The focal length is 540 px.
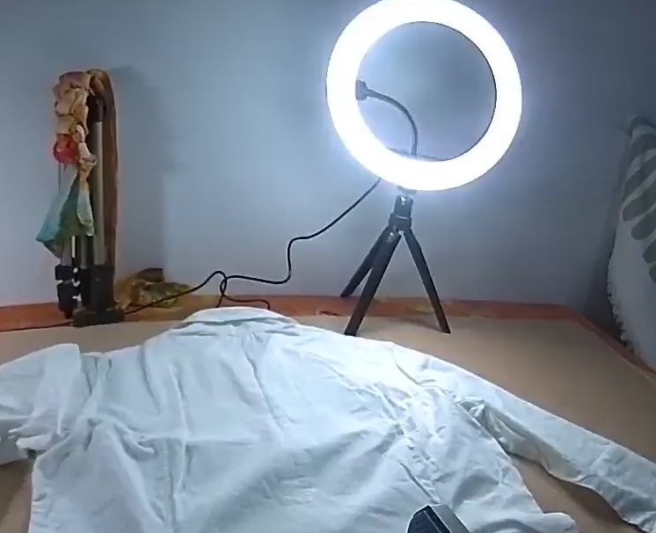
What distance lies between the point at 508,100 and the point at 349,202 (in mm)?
279

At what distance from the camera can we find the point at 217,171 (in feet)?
2.35

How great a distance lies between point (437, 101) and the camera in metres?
0.74

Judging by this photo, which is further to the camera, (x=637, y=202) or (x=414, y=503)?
(x=637, y=202)

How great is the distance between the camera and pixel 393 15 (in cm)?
60.8

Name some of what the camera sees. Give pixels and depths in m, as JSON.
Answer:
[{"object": "small tripod", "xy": [402, 220], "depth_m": 0.729}, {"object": "white long-sleeved shirt", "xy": [243, 516], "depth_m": 0.387}]

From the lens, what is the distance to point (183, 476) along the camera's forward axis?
41.9cm

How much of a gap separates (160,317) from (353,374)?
0.28 m

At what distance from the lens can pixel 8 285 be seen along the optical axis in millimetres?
659

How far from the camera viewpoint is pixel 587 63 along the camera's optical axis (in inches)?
33.73

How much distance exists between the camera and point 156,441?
45.3 centimetres

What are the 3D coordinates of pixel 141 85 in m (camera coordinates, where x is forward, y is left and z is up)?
(0.642, 0.223, 0.237)

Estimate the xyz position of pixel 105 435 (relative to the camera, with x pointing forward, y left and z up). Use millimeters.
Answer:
(414, 184, -141)

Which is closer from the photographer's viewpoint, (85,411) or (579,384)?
(85,411)

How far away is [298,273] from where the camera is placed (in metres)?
0.81

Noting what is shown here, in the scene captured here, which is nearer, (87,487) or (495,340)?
(87,487)

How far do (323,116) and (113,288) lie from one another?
377 millimetres

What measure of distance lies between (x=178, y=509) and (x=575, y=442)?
0.41 metres
